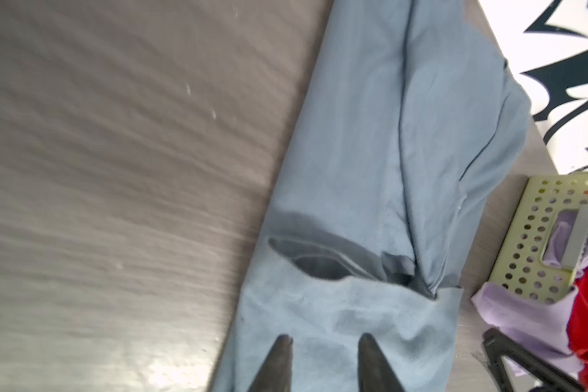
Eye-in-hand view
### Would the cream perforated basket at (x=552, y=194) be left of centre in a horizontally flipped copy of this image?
Yes

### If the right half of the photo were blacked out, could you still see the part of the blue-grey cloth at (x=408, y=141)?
No

